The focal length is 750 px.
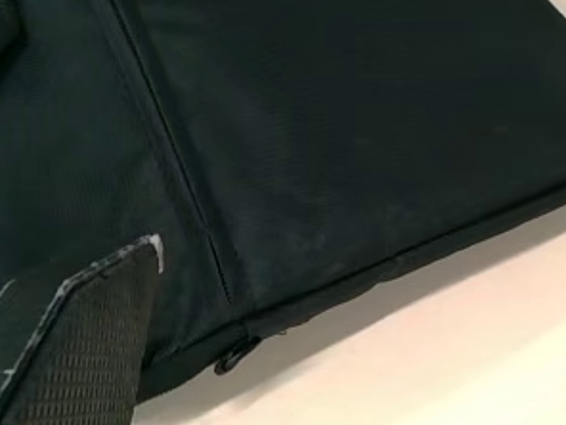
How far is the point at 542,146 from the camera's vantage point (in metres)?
0.290

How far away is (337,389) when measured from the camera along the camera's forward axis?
0.887 feet

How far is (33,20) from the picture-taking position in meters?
0.312

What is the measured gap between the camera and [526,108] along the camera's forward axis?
0.983ft

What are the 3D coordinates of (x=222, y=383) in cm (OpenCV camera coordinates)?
(-2.1, 6.1, 27.1)

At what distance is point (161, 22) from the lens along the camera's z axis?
312 millimetres

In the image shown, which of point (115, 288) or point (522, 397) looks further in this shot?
point (522, 397)

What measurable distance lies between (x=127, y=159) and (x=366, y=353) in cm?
11.2

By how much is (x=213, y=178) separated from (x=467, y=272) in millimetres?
107

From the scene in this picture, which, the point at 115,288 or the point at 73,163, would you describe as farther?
the point at 73,163

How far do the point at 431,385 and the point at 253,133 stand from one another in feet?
0.374

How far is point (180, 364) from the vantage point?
0.242 meters

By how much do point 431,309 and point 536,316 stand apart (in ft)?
0.137

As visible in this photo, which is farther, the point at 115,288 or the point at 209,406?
the point at 209,406

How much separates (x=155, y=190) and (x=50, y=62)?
7.6 centimetres

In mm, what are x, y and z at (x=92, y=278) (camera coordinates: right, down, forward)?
(-21, 7, 85)

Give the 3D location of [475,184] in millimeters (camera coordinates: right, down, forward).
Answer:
(73, -10, 278)

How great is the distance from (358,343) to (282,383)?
0.032m

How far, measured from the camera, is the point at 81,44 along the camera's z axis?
0.998ft

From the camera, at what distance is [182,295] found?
0.248 meters

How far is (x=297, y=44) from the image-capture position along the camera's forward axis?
30.8cm
